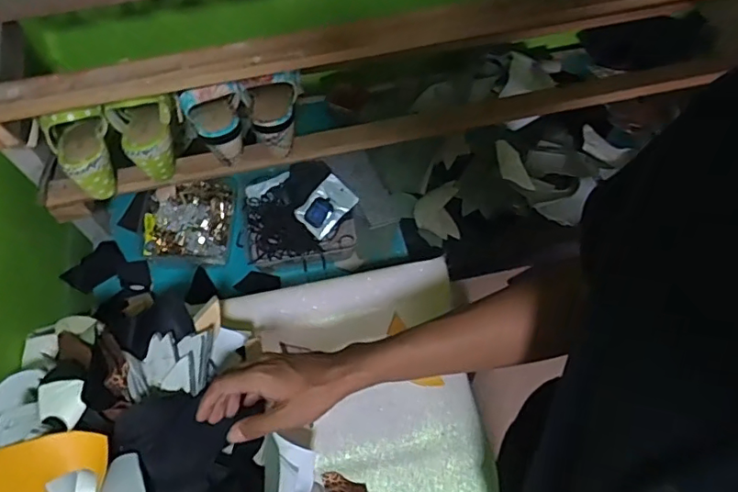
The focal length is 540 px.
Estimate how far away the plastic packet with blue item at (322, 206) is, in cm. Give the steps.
Opposite edges: (346, 186), (306, 228)
Actual size ≈ 10.3 cm
Apparent size = √((346 − 306)² + (228 − 186)²) = 58 px
Distance from the camera = focal length × actual size / apparent size = 540 × 10.3 / 58 = 95.9 cm
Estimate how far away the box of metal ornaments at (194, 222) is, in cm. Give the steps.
Opposite edges: (141, 221), (232, 221)
Actual size ≈ 16.7 cm
Apparent size = 232 − 141 = 91 px
Distance from the camera = focal length × actual size / apparent size = 540 × 16.7 / 91 = 99.1 cm
